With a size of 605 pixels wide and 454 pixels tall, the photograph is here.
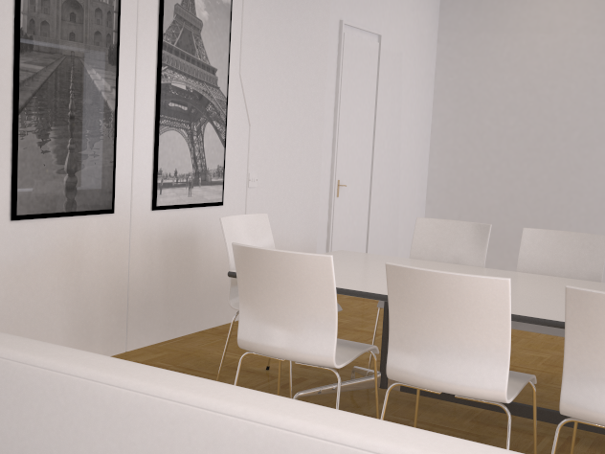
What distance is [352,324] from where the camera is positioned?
6.46 m

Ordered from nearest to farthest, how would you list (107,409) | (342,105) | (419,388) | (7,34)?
(107,409) < (419,388) < (7,34) < (342,105)

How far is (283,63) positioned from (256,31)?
459 mm

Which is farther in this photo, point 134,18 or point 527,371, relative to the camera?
point 527,371

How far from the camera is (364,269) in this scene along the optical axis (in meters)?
4.39

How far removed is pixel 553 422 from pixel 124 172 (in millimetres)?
2781

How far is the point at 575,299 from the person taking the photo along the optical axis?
289 cm

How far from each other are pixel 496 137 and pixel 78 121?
5905mm

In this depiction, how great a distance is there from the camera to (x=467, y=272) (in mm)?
4497

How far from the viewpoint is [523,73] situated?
931cm

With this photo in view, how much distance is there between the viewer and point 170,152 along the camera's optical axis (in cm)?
542

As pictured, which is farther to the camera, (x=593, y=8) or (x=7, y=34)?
(x=593, y=8)

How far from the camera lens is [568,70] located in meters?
9.08

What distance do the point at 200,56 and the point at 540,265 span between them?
2532 mm

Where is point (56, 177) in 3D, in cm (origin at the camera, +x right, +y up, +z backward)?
(-134, 27, -458)

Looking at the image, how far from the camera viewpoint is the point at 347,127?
7932 millimetres

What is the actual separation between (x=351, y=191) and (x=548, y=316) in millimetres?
4811

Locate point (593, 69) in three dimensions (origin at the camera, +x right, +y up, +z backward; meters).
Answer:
(3.02, 1.64, -8.96)

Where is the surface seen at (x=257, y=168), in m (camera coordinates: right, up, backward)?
(-0.34, 0.44, -6.38)

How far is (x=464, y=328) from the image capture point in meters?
3.13

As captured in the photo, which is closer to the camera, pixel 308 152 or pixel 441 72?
pixel 308 152

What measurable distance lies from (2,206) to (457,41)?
659 centimetres

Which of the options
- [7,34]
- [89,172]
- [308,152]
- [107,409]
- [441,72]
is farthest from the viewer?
[441,72]
